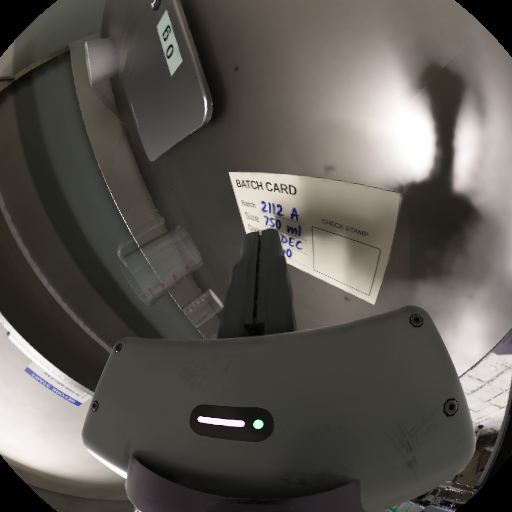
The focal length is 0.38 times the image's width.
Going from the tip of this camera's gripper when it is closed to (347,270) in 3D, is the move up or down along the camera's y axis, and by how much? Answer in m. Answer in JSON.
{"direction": "down", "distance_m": 0.028}

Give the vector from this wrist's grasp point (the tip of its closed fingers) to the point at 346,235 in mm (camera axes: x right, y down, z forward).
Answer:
(44, 7, -44)

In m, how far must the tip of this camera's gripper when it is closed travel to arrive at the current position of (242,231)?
0.051

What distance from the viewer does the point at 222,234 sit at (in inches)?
9.20

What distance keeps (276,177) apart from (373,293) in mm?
95

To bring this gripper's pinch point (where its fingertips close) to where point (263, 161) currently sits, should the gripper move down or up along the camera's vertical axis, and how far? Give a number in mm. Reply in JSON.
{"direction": "up", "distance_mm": 42}

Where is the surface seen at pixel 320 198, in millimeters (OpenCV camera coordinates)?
(35, -32, 100)

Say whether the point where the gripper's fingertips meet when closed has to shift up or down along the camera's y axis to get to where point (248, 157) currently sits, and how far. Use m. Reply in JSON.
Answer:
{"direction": "up", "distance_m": 0.049}

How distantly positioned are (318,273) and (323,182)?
69 mm

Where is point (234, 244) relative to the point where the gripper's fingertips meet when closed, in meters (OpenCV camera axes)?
(-0.031, 0.006, 0.079)

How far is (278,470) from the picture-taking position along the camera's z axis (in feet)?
0.065

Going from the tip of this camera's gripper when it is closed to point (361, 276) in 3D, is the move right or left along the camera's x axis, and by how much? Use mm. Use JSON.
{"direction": "right", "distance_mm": 58}

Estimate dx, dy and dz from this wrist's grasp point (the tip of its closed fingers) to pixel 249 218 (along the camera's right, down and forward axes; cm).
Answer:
(-1.2, -1.4, 2.2)

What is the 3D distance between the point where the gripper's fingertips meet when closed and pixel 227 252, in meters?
0.119

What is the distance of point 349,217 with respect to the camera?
0.303 ft

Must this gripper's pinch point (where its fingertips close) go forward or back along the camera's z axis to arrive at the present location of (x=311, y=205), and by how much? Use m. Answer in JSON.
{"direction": "back", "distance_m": 0.037}

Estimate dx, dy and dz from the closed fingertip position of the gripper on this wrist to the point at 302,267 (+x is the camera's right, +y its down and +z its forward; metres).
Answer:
(0.030, 0.028, 0.004)

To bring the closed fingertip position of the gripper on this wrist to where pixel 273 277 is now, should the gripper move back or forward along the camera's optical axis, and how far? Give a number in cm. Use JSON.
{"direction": "back", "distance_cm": 6.2}

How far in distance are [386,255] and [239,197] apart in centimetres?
12.0

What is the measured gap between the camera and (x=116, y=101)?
0.984 feet
